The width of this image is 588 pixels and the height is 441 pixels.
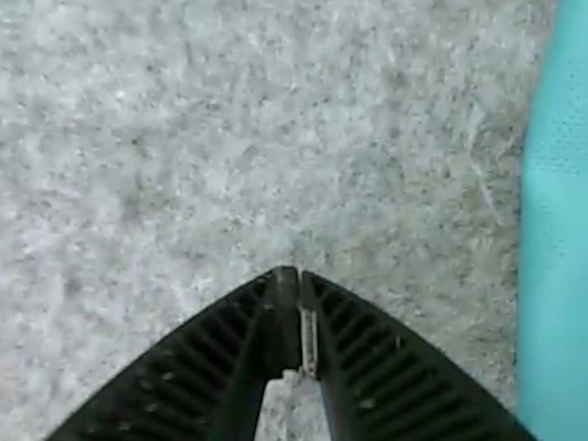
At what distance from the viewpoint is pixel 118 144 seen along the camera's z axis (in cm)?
13.5

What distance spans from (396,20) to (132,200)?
6.2cm

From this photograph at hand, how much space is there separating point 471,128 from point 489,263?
27 mm

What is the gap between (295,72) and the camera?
13.4 centimetres

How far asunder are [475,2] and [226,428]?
0.091 meters

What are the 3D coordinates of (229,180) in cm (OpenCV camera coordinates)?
(-1.3, -0.8, 13.6)

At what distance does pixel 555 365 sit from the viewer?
0.445 feet

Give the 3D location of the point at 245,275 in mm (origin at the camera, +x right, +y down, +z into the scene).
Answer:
(-10, 11, 139)

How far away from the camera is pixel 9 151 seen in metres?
0.135

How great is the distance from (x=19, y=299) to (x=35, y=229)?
1.4 centimetres

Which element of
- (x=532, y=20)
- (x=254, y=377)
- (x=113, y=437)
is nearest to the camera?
(x=113, y=437)

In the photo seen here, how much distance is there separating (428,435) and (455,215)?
58 mm

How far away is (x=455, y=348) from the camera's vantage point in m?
0.140

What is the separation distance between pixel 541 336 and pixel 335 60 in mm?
68

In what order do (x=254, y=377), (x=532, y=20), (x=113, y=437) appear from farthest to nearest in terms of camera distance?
(x=532, y=20)
(x=254, y=377)
(x=113, y=437)

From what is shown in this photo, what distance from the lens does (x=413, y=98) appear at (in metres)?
0.134

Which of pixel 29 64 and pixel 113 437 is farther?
pixel 29 64

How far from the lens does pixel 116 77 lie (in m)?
0.134

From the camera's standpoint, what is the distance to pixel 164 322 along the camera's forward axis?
0.458 ft

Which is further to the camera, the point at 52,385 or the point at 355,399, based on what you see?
the point at 52,385

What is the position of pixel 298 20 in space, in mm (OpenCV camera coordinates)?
(1, -39, 133)

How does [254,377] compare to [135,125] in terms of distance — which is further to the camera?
[135,125]

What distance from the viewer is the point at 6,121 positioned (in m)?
0.135
